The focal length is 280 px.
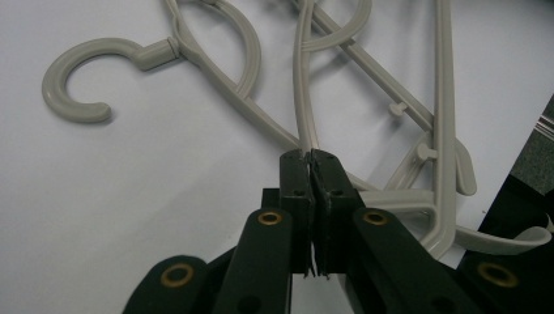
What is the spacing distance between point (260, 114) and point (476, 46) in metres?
0.189

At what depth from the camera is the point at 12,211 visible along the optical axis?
13.7 centimetres

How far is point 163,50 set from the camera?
18.2cm

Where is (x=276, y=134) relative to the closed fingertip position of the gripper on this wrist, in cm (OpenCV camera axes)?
(-1.0, -2.1, 4.9)

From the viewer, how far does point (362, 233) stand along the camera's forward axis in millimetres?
66

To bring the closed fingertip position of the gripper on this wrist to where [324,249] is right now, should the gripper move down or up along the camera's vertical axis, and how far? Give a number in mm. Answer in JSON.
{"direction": "down", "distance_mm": 18}

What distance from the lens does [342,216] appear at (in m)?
0.078

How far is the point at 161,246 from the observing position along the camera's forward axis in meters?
0.135

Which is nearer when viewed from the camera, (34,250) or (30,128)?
(34,250)

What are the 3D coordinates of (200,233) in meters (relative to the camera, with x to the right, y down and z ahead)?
(-0.038, 0.038, 0.140)

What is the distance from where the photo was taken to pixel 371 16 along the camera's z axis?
23.0 centimetres

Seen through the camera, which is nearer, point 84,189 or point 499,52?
point 84,189

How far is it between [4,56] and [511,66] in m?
0.355

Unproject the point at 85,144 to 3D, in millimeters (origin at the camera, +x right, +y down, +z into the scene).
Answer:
(-106, -7, 156)

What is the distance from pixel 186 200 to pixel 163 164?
25 mm

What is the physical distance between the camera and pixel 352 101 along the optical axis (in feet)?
0.614

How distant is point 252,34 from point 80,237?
0.159 m

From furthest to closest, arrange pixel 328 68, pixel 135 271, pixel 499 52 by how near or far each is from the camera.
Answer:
pixel 499 52
pixel 328 68
pixel 135 271

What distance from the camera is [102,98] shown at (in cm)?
17.1

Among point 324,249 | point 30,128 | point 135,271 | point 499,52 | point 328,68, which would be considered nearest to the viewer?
point 324,249

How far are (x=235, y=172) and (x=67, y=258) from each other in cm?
8.8

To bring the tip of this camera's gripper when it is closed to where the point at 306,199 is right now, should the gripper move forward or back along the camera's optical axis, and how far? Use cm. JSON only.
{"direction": "back", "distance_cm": 3.3}

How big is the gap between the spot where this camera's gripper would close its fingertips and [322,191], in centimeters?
3.0

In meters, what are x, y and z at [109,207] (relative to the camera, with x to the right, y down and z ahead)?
(-0.085, 0.025, 0.142)

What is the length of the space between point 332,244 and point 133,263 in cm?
10.1

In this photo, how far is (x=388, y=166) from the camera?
0.548 ft

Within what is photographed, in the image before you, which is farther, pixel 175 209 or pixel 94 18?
pixel 94 18
